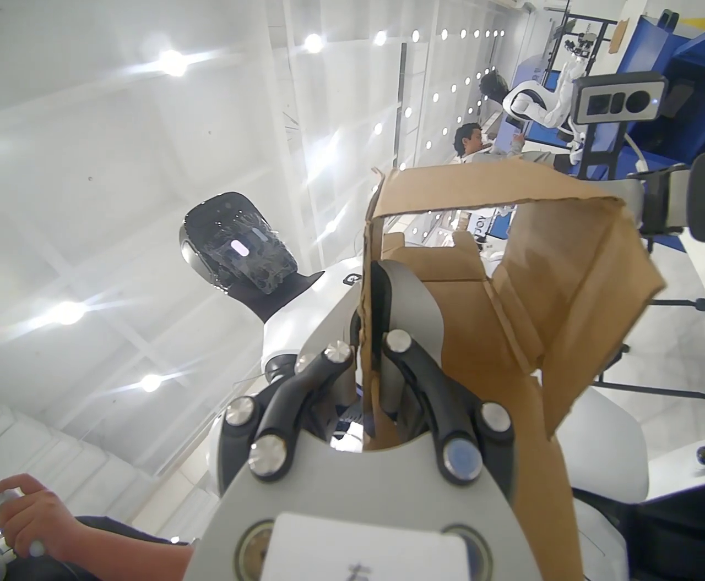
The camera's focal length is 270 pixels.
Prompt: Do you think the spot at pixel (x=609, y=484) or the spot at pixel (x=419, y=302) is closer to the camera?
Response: spot at pixel (x=419, y=302)

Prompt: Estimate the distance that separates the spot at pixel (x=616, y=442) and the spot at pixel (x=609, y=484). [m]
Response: 0.070

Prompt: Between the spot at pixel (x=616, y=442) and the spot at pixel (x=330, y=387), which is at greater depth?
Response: spot at pixel (x=616, y=442)

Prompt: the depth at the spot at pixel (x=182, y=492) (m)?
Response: 3.073

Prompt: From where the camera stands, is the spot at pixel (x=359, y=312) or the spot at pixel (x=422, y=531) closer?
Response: spot at pixel (x=422, y=531)

